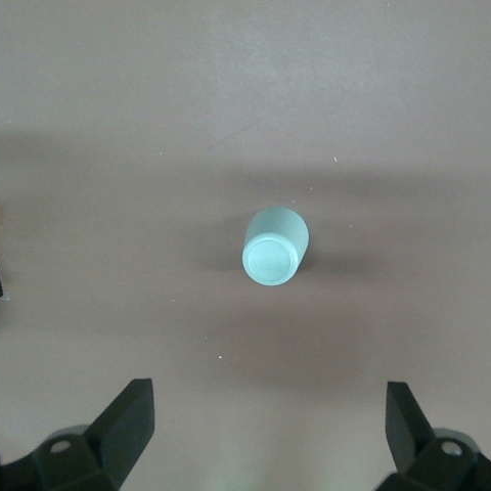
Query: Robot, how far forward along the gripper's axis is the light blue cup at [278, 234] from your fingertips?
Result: 23.6 cm
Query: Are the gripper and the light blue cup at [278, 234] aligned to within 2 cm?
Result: Nope
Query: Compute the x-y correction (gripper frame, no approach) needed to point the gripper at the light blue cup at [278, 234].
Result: Left 0.8 cm, up 4.5 cm
